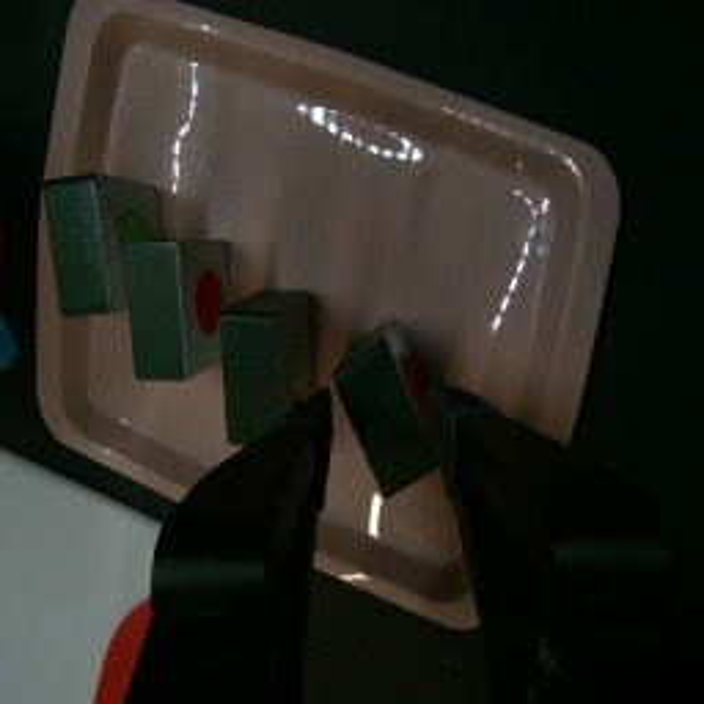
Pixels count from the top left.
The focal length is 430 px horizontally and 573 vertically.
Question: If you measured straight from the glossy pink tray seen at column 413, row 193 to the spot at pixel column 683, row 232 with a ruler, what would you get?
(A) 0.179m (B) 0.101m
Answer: B

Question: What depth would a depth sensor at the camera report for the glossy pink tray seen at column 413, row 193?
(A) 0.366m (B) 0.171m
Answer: B

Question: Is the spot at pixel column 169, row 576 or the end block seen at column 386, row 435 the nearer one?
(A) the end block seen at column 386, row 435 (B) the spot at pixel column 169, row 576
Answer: B

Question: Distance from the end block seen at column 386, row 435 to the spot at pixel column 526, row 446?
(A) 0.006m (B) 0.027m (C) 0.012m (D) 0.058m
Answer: D

